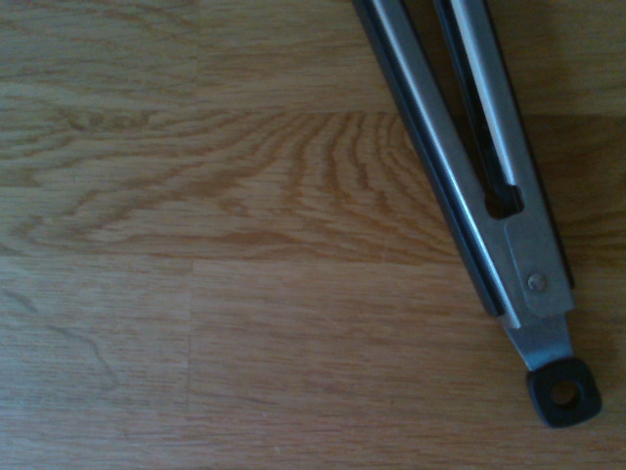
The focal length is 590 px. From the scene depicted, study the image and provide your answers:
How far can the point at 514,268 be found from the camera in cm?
19.0

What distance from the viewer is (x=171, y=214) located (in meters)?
0.207

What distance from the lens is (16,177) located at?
8.24 inches

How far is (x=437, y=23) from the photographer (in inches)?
8.22

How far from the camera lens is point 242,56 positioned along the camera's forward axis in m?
0.209

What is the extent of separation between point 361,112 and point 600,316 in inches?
4.21

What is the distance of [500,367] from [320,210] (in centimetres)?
8.1

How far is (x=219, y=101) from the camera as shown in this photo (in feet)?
0.683

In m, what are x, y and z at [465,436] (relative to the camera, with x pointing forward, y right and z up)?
(0.202, 0.051, -0.070)

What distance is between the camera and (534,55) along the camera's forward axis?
8.11 inches

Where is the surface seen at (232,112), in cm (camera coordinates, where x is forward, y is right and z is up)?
(20.8, -2.9, 4.1)

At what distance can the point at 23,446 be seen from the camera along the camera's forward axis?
20.6 centimetres

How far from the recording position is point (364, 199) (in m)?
0.206

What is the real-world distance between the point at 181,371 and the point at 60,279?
0.173 ft

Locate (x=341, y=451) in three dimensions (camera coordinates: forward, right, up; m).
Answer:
(0.203, 0.009, -0.076)

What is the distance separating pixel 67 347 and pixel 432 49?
0.163 m

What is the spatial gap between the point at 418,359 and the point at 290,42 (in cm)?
11.8

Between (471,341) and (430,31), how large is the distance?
0.355 ft
